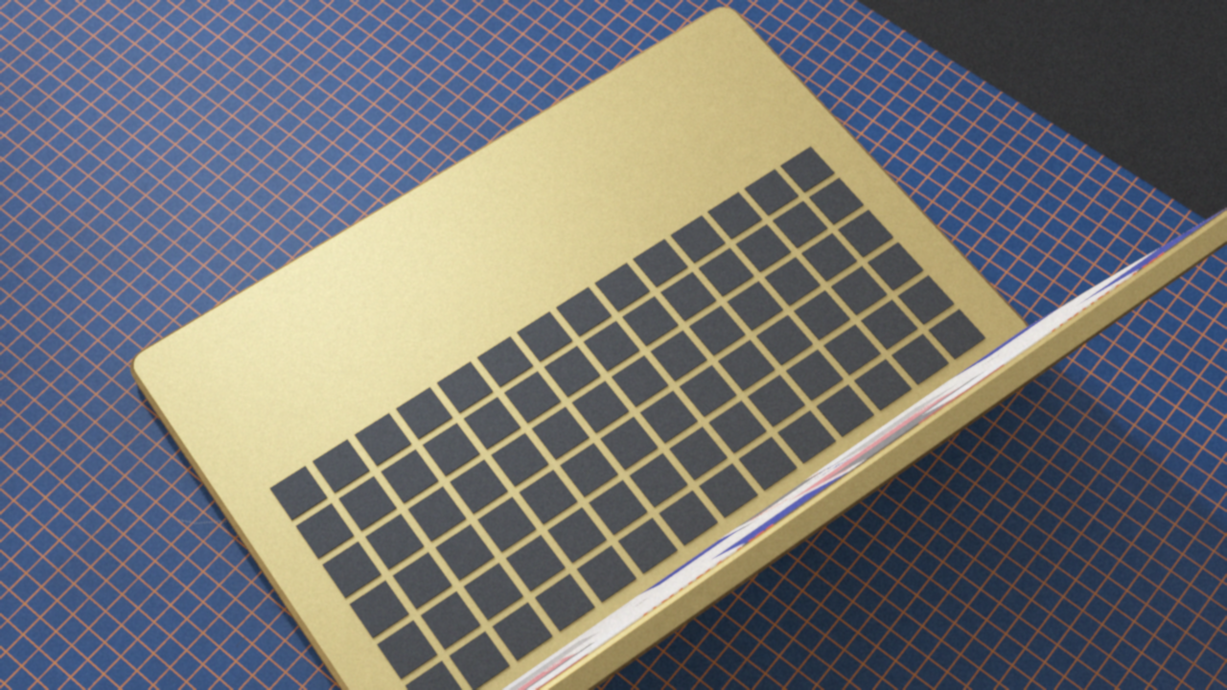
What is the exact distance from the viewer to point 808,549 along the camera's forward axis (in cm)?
70.1

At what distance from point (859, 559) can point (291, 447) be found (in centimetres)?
22.2

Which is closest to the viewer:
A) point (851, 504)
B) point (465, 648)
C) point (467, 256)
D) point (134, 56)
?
point (851, 504)

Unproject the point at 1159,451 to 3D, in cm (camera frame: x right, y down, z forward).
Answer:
(21.3, 4.2, 71.8)

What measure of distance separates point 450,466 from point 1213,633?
29.3 centimetres

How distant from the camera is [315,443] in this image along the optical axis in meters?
0.708

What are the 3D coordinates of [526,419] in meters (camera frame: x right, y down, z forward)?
(-0.034, 0.029, 0.712)

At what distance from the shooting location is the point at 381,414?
2.342 feet

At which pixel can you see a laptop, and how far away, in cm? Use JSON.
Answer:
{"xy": [598, 375], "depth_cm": 72.0}

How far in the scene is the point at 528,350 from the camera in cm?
72.6

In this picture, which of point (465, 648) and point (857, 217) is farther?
point (857, 217)

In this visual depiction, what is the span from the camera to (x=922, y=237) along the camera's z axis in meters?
0.749

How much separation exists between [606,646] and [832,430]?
24.1cm

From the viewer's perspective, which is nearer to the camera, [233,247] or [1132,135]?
[233,247]

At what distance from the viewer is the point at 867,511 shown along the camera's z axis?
708 millimetres

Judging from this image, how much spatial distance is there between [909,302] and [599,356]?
0.413 feet

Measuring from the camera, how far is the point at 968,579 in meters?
0.695

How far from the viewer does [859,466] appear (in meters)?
0.520
